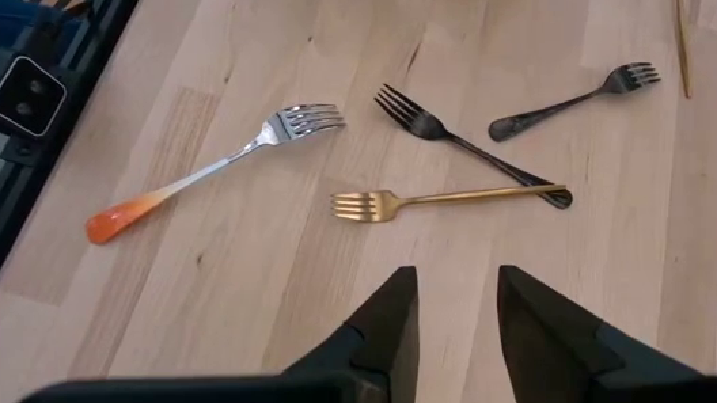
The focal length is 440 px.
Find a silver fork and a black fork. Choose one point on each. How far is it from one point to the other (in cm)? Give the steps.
Silver fork: at (298, 121), depth ~ 32.6 cm
Black fork: at (633, 75), depth ~ 38.4 cm
Gap across the image ~ 28.5 cm
Depth gap = 38.4 - 32.6 = 5.8 cm
Total distance = sqrt(gap across the image**2 + depth gap**2) = sqrt(28.5**2 + 5.8**2) = 29.1 cm
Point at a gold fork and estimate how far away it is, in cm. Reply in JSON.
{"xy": [361, 206], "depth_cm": 33.5}
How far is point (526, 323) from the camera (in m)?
0.082
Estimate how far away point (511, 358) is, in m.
0.092
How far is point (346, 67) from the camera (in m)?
0.367
